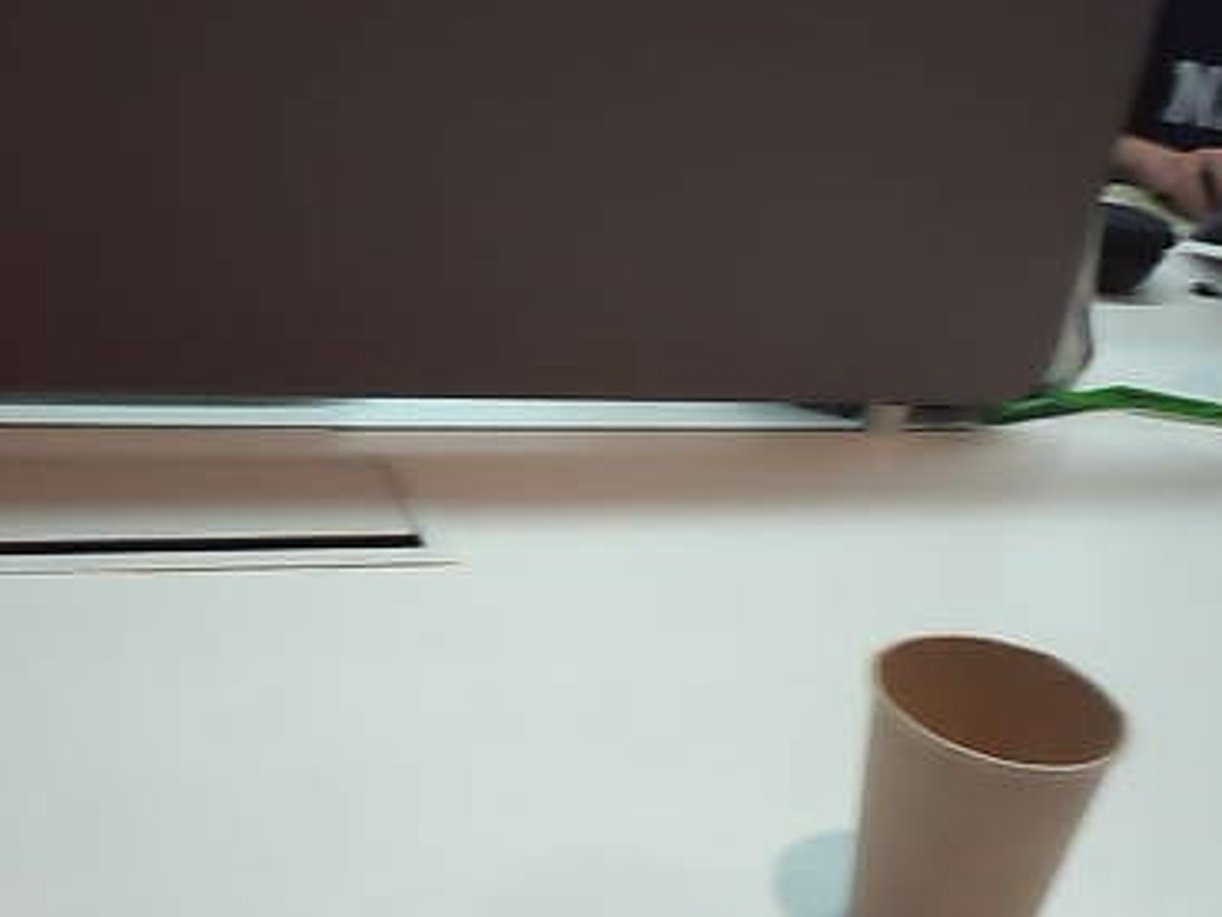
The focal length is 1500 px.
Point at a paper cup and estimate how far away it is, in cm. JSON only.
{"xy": [964, 872], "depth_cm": 42.8}
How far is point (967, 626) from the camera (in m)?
0.678
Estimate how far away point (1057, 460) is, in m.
0.886
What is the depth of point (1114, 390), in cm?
99.0
